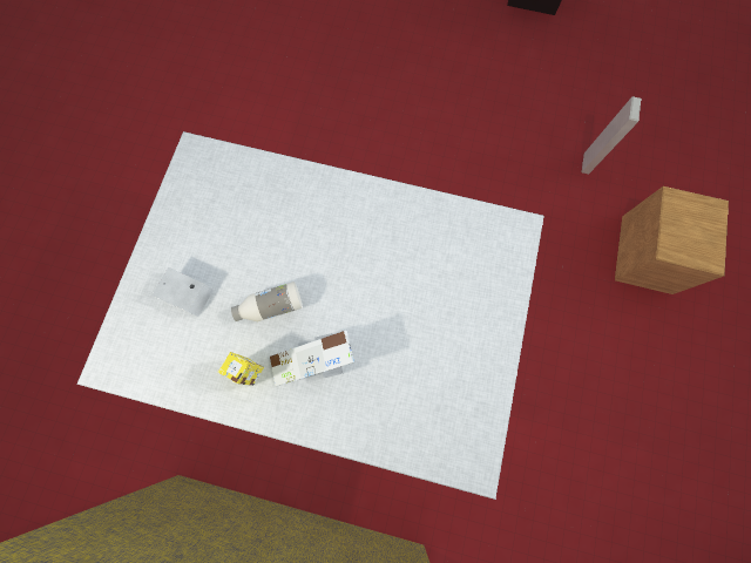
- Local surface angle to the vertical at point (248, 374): 1°
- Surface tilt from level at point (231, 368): 0°
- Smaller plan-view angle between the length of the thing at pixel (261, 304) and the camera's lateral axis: 18°
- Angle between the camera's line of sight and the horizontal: 75°
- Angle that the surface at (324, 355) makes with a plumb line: 62°
